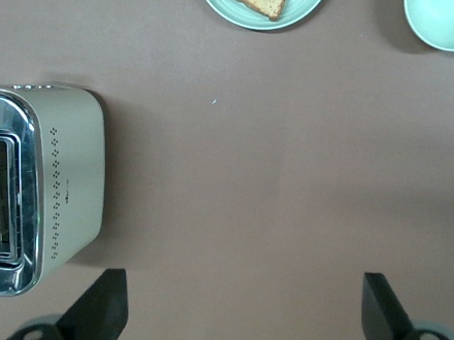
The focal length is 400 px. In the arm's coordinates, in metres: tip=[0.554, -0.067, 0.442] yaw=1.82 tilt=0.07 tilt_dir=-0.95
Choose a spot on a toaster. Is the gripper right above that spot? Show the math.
Toaster: at (30, 139)
Going straight down, the gripper lands at: (282, 151)
Gap right in the picture ~ -0.273 m
Gap up in the picture ~ 0.039 m
Picture right, in the arm's axes = (cos(yaw), sin(yaw)) = (cos(1.82), sin(1.82)) = (-0.247, 0.969)
Picture up, in the arm's axes = (-sin(yaw), cos(yaw)) = (-0.969, -0.247)
Move = gap right * picture right + gap up * picture up = -0.273 * (-0.247, 0.969) + 0.039 * (-0.969, -0.247) = (0.030, -0.274) m
Target = tip + move = (0.554, -0.067) + (0.030, -0.274) = (0.584, -0.341) m
Length of the move = sqrt(0.030**2 + (-0.274)**2) = 0.276 m
Lined up (within 0.02 m)? 0.276 >= 0.02, so no
